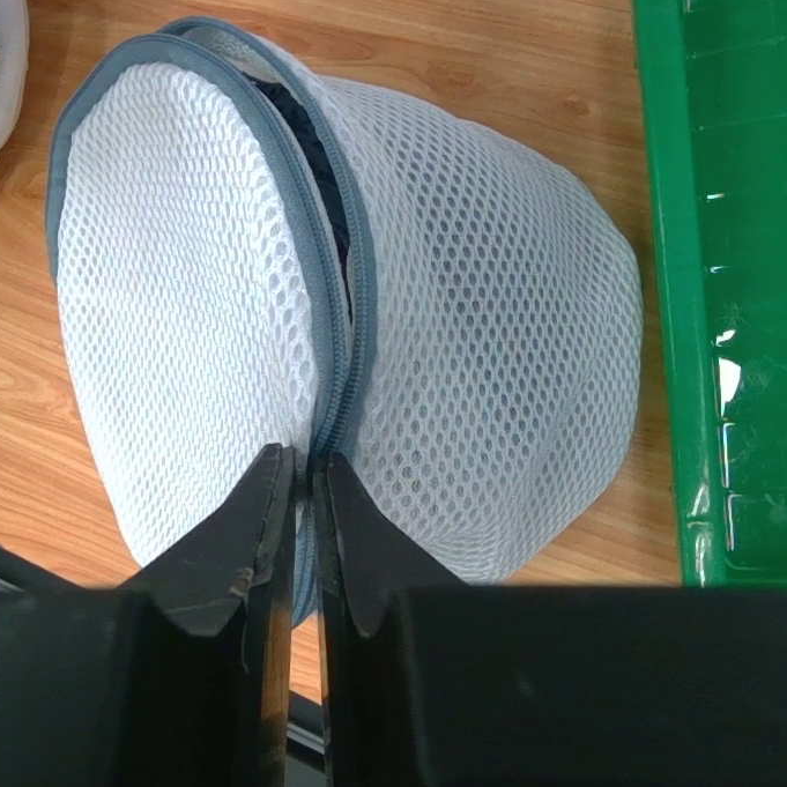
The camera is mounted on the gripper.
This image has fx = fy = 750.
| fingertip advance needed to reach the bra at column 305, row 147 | 5.3cm |
